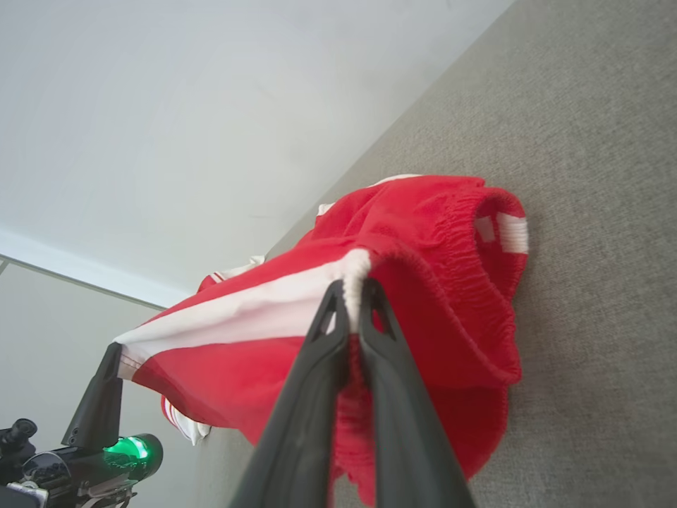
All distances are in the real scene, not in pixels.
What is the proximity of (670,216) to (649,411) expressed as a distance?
0.068 m

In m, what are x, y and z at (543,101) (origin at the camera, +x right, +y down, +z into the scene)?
(0.110, -0.082, 0.183)

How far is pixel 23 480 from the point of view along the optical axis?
244mm

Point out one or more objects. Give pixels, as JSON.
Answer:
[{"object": "elastic waistband", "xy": [356, 283]}]

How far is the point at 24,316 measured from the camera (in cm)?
95.9

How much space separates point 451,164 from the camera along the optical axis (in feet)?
0.764

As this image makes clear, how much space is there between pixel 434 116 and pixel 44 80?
67.8 cm

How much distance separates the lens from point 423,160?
269mm

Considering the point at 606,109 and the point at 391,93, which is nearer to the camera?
the point at 606,109

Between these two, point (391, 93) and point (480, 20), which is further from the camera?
point (391, 93)

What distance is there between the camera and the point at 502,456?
136mm

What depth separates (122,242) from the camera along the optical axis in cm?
100.0

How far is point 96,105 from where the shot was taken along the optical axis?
2.106 ft

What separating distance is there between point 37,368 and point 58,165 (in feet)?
1.764

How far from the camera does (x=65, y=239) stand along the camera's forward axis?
103.1cm

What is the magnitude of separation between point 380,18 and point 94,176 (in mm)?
679

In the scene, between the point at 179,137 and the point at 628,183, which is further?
the point at 179,137

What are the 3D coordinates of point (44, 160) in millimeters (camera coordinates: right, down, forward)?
(-613, -195, 774)
